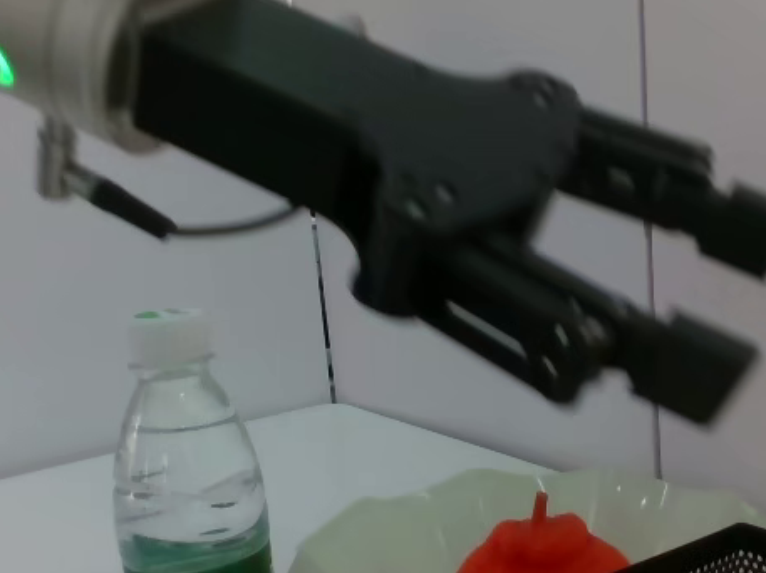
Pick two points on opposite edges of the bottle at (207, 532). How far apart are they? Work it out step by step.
Real size: about 5.8 cm
Edges: (120, 545), (268, 524)
Size in the image = sqrt((268 - 120)^2 + (545 - 524)^2) = 149 px
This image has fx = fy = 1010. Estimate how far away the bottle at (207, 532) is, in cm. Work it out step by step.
Depth = focal length * real size / size in the image = 1010 * 5.8 / 149 = 39.3 cm
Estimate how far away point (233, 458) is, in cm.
39.8
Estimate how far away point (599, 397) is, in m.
0.691
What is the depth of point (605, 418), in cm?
69.0
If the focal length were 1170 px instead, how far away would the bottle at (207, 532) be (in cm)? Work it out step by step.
Depth = focal length * real size / size in the image = 1170 * 5.8 / 149 = 45.5 cm
